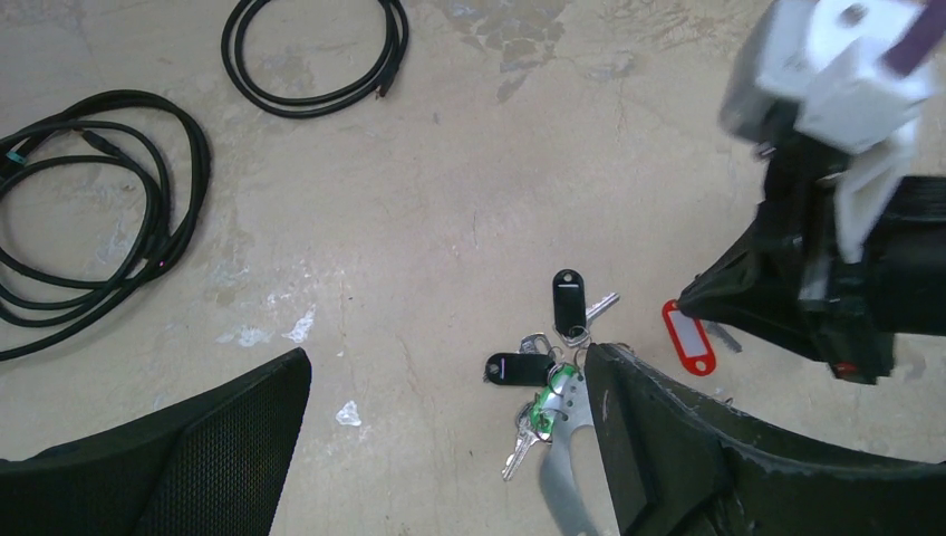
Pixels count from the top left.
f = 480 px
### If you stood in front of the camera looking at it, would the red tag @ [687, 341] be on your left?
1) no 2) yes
2) yes

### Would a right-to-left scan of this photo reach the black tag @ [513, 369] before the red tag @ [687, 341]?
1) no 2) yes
1) no

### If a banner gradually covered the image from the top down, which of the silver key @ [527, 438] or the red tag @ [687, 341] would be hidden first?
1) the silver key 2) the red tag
2) the red tag

